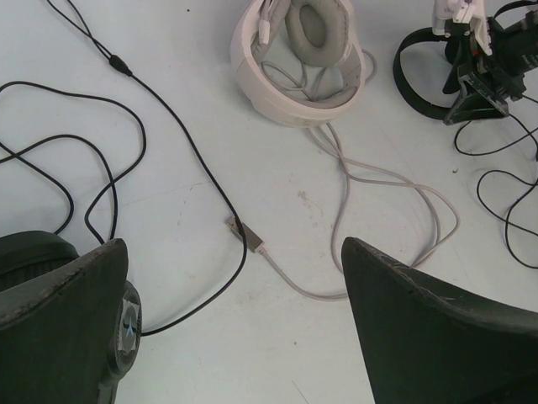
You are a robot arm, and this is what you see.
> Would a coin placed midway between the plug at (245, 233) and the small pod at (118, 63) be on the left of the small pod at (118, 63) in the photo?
no
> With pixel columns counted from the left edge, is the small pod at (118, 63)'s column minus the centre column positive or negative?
negative
